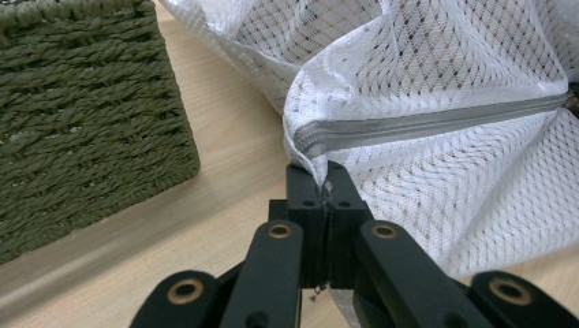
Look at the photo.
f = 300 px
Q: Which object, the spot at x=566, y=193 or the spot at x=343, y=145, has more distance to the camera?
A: spot at x=566, y=193
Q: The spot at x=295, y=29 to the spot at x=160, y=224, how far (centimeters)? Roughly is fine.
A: 15
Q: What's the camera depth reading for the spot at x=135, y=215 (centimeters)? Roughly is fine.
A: 18
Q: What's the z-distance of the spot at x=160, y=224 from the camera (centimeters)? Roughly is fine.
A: 18
